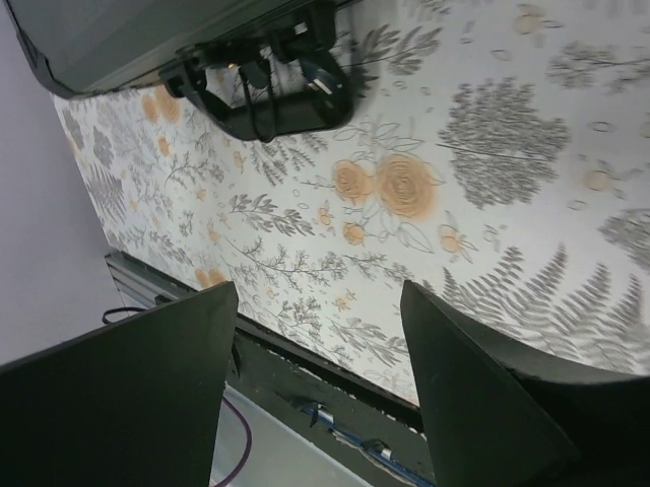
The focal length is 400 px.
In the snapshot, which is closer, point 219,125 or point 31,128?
point 219,125

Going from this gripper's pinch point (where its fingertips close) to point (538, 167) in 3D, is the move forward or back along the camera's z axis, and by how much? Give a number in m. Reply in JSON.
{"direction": "forward", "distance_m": 0.033}

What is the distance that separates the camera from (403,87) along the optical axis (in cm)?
21.1

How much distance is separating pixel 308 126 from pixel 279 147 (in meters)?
0.057

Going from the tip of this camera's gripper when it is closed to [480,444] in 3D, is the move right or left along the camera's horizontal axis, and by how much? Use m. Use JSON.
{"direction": "right", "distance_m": 0.033}

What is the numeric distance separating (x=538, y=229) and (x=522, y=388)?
0.156 metres

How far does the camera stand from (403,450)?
1.137 ft

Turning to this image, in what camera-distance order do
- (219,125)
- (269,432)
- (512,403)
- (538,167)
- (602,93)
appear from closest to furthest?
(512,403) → (602,93) → (538,167) → (219,125) → (269,432)

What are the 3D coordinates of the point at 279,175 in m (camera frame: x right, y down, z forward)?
(-0.034, -0.054, 0.309)

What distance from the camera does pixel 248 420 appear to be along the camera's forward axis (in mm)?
569

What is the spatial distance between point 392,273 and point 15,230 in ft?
2.155

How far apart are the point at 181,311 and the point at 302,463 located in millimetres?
480

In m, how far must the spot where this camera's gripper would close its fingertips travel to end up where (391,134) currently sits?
0.120

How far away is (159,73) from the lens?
0.271 m

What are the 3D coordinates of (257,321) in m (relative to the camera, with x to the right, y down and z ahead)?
(-0.072, 0.083, 0.435)

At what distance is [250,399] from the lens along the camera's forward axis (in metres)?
0.529

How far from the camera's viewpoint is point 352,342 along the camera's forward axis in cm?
33.4

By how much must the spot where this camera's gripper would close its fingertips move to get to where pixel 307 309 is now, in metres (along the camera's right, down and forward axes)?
(-0.012, 0.041, 0.212)

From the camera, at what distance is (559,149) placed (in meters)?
0.174

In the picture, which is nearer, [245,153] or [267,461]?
[245,153]

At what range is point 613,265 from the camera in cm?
17.8

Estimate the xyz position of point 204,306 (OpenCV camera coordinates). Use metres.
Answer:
(-0.034, 0.018, 0.113)

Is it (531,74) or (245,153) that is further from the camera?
(245,153)

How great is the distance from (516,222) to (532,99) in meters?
0.059

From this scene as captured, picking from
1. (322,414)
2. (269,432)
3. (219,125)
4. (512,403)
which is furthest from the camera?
(269,432)

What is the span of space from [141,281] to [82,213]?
18.5cm

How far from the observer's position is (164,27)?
169mm
